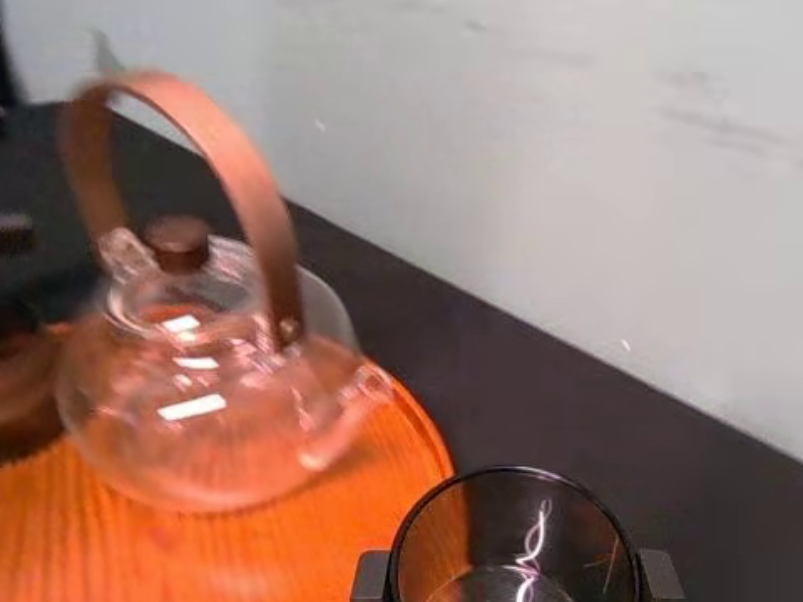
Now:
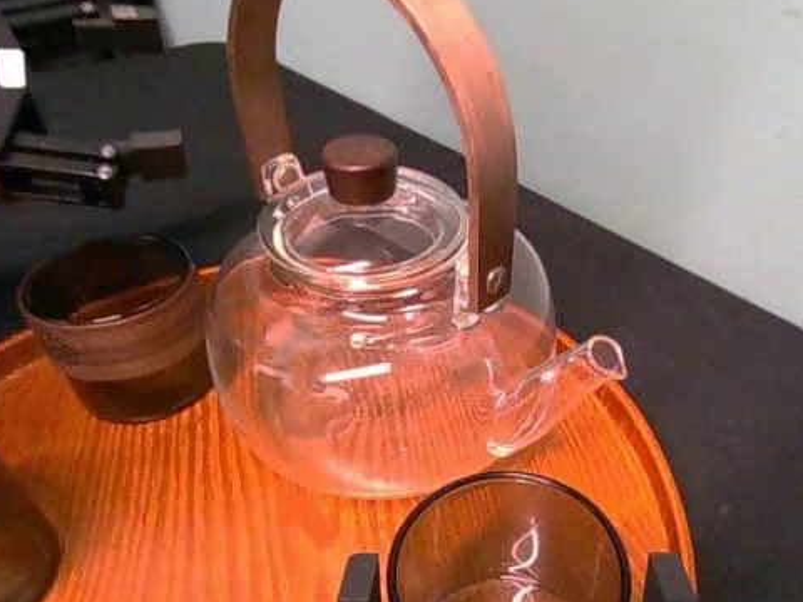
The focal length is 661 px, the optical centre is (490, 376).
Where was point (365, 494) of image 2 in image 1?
[206, 509]
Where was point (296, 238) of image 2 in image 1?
[130, 303]
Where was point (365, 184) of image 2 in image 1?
[183, 258]
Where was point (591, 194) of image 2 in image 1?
[415, 242]
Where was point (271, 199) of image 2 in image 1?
[108, 267]
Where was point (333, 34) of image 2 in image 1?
hidden
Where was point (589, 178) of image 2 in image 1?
[412, 228]
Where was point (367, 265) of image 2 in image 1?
[192, 321]
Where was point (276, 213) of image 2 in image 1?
[114, 278]
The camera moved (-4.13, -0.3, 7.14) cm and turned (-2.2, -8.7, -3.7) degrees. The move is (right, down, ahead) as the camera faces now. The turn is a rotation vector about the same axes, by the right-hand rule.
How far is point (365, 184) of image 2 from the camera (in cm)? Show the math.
In image 1: (183, 258)
Lens distortion: small
Without the rotation = (183, 258) rotated by (2.2, 8.7, 3.7) degrees = (304, 223)
Shift in x = 304 - 365 = -61 px
Pixels from centre = 304 - 490 = -186 px
Depth = (focal length * move right - pixels from centre * move ahead) / shift = (661 * (-4.13) - (-186) * 7.14) / (-61) = (-2729.93 - (-1328.04)) / (-61) = -1401.89 / (-61) = 23.0 cm
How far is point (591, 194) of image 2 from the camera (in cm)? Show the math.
In image 1: (415, 242)
Lens distortion: small
Without the rotation = (415, 242) rotated by (2.2, 8.7, 3.7) degrees = (525, 215)
Shift in x = 525 - 591 = -66 px
Pixels from centre = 525 - 490 = 35 px
Depth = (focal length * move right - pixels from centre * move ahead) / shift = (661 * (-4.13) - 35 * 7.14) / (-66) = (-2729.93 - 249.9) / (-66) = -2979.83 / (-66) = 45.1 cm
